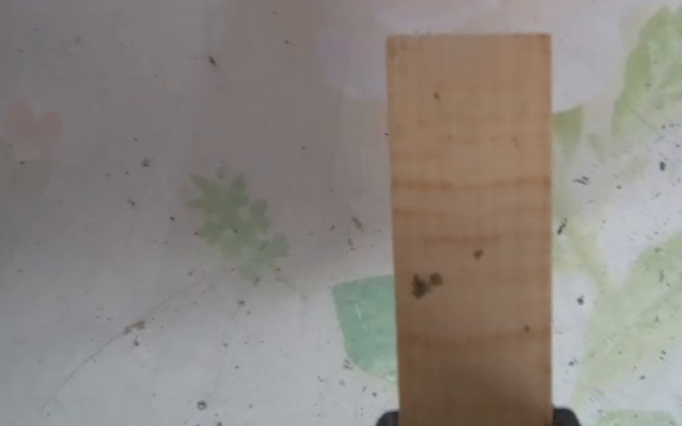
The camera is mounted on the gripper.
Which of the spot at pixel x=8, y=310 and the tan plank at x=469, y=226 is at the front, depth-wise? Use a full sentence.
In the comparison between the spot at pixel x=8, y=310 and the tan plank at x=469, y=226, the closer to the camera is the tan plank at x=469, y=226.

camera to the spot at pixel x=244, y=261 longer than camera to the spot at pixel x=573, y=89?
yes

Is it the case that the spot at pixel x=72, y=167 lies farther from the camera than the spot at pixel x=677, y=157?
yes

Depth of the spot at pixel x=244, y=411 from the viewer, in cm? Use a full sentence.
From the lens, the spot at pixel x=244, y=411 is about 18.2 cm away.

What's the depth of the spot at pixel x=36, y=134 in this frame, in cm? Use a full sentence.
The camera sees the spot at pixel x=36, y=134 at a depth of 18.3 cm.

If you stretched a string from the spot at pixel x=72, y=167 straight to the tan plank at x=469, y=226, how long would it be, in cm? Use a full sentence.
The real-world distance between the spot at pixel x=72, y=167 and the tan plank at x=469, y=226 is approximately 14.4 cm.

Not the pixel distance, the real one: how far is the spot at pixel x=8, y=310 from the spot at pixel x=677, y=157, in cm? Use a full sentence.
The actual distance between the spot at pixel x=8, y=310 and the spot at pixel x=677, y=157 is close to 21.0 cm.

